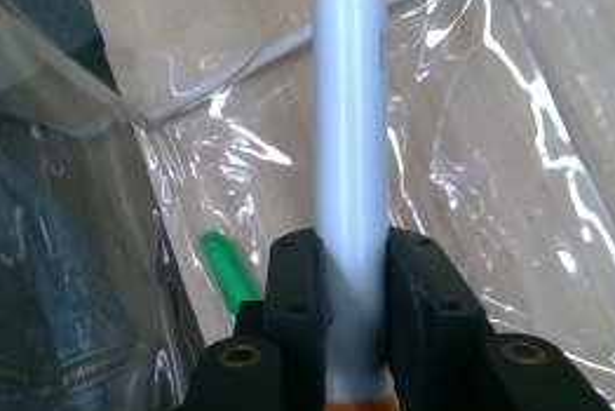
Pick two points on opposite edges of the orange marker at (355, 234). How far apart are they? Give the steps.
Physical size: about 1.4 cm
Edge pixels: (320, 234), (386, 234)
Size in pixels = 386 - 320 = 66 px
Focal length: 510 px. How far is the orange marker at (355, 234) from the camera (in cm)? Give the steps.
Depth = focal length * physical size / size in pixels = 510 * 1.4 / 66 = 10.8 cm
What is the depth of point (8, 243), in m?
0.29
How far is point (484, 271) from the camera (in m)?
0.25
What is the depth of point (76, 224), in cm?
28.2
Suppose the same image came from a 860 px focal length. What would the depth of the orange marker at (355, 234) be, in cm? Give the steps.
Depth = focal length * physical size / size in pixels = 860 * 1.4 / 66 = 18.2 cm
